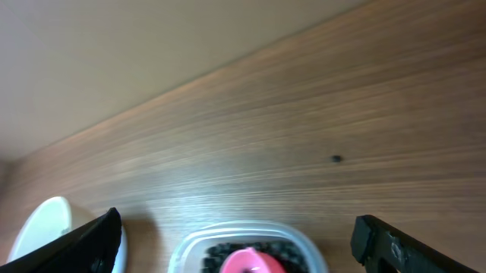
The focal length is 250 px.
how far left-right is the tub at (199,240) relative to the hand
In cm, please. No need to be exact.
left: 4 centimetres

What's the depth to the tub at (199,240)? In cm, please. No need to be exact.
~26 centimetres

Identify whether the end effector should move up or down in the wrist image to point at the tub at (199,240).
down

